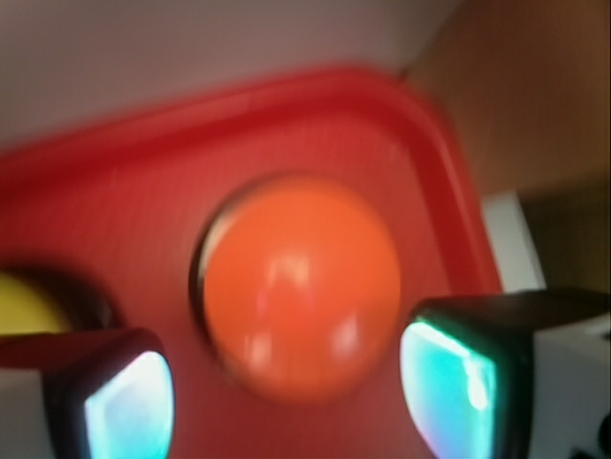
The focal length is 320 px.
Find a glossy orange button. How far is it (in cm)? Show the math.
Location: (300, 265)
Edge pixels: (204, 293), (399, 285)
Size in pixels = √((399 − 204)² + (293 − 285)²) = 195 px
True size ≈ 6.8 cm
Distance = focal length × true size ÷ size in pixels = 320 × 6.8 ÷ 195 = 11.2 cm
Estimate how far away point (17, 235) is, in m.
0.129
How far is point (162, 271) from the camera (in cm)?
13.7
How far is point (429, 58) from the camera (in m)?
0.151
